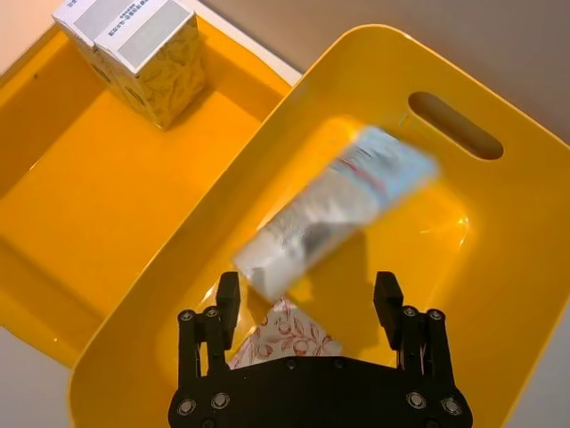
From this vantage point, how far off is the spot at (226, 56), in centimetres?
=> About 26.8 centimetres.
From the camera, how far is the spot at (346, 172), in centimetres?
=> Maybe 26.8 centimetres.
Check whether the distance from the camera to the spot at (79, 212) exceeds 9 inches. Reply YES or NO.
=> YES.
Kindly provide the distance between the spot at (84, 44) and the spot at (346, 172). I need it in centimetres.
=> Just about 20.1 centimetres.
